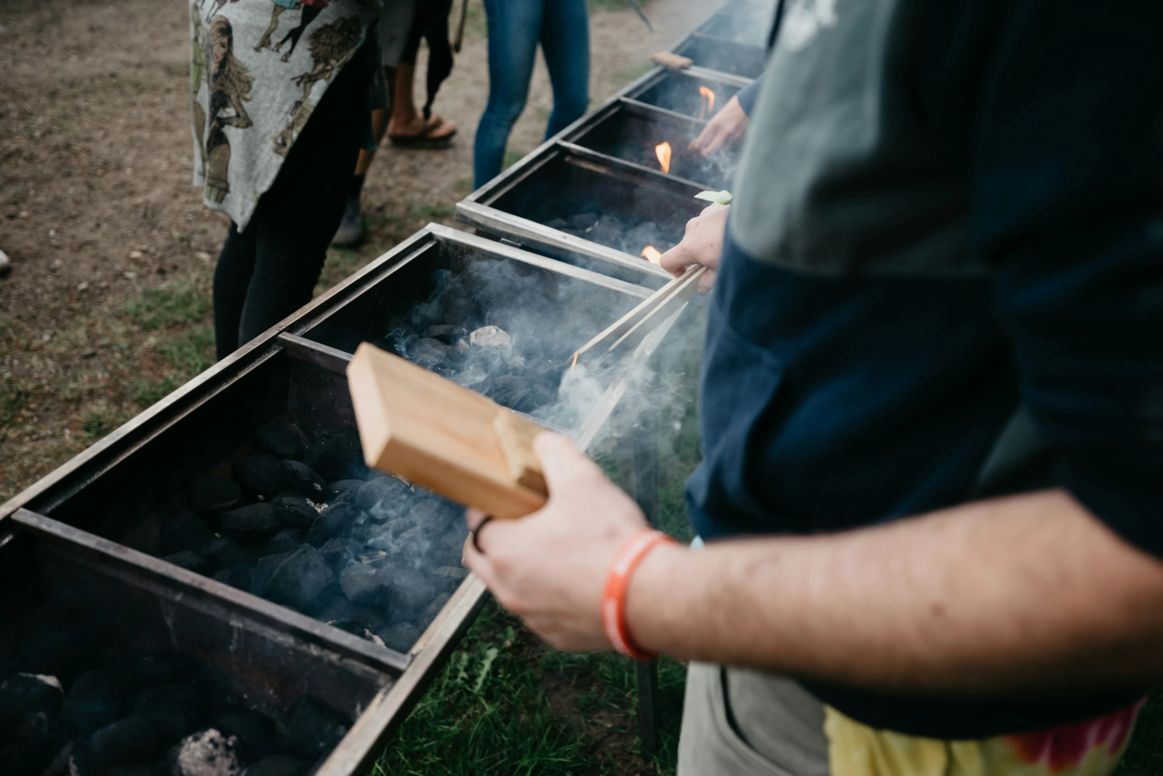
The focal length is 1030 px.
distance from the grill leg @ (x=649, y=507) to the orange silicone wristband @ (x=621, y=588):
91 cm
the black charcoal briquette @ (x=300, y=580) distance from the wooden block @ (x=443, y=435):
40 cm
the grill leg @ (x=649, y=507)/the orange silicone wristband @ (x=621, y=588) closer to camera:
the orange silicone wristband
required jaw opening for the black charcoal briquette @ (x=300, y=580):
5 cm
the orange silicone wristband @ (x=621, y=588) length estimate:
7 cm
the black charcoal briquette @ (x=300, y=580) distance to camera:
98 cm
